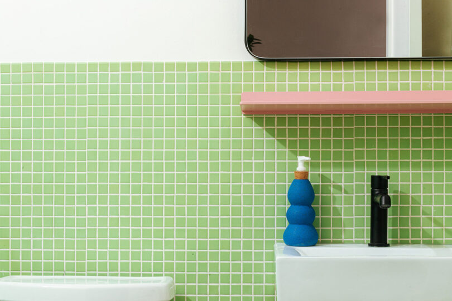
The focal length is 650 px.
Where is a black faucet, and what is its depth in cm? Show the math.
Location: (379, 210)
Opposite edges: (379, 175), (379, 246)
Size in pixels = 246 - 175 = 71 px
Real size ≈ 15.7 cm
Distance from the camera = focal length · real size / size in pixels = 650 · 15.7 / 71 = 143.7 cm
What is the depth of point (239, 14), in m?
1.523
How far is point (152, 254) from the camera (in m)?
1.524
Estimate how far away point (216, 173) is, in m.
1.521
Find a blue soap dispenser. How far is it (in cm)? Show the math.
Location: (300, 209)
Opposite edges: (300, 245), (301, 156)
Size in pixels = √((301 - 300)² + (245 - 156)²) = 89 px
Real size ≈ 19.9 cm
Distance from the camera = focal length · real size / size in pixels = 650 · 19.9 / 89 = 145.3 cm
